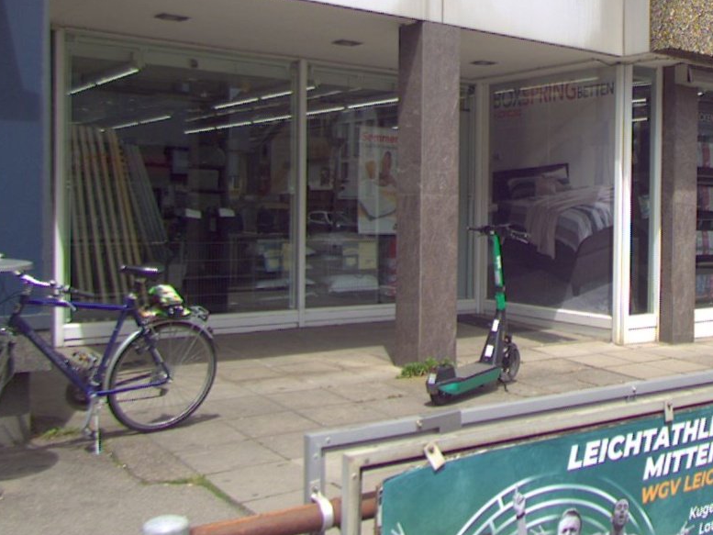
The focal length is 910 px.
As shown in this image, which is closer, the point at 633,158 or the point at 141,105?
the point at 633,158

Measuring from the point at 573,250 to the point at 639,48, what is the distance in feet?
7.62

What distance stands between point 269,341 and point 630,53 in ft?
14.8

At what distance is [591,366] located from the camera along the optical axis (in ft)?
25.9

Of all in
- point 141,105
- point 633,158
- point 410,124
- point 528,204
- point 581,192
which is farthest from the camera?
point 141,105

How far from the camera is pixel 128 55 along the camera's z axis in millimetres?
9601

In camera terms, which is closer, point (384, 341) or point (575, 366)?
point (575, 366)

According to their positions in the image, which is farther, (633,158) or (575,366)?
(633,158)

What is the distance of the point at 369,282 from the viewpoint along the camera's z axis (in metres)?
10.8

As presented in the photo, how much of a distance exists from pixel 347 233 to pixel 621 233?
3.26 metres

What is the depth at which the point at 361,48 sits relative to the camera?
929 centimetres

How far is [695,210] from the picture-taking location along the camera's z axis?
367 inches

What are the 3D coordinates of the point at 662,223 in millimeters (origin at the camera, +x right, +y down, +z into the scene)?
(3288, -443, 9389)

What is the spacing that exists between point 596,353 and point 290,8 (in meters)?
4.09

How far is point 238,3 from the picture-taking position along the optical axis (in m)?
7.47

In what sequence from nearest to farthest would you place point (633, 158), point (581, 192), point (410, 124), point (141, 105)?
point (410, 124), point (633, 158), point (581, 192), point (141, 105)

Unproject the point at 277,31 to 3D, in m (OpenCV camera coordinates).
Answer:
(-0.69, -2.09, 8.53)

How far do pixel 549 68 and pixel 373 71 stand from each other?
199 centimetres

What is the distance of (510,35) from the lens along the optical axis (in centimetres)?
831

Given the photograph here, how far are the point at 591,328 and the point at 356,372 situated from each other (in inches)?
127

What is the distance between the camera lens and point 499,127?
1094cm

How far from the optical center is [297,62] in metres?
9.84

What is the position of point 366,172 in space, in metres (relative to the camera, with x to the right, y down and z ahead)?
(0.15, -1.04, 10.49)
